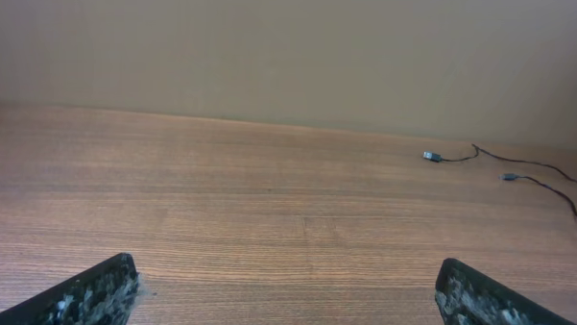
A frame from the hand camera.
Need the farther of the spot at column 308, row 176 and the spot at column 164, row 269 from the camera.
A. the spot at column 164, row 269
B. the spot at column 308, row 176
B. the spot at column 308, row 176
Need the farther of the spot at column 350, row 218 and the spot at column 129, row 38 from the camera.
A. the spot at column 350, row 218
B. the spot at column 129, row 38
B. the spot at column 129, row 38
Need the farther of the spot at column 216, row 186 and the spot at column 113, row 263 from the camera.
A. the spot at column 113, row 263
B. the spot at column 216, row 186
B. the spot at column 216, row 186
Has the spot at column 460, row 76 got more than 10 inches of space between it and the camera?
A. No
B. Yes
B. Yes
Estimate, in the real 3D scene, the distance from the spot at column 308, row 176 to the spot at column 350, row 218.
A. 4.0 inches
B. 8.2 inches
A. 4.0 inches
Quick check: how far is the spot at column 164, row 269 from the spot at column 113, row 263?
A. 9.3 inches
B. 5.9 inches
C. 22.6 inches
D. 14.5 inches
A. 9.3 inches
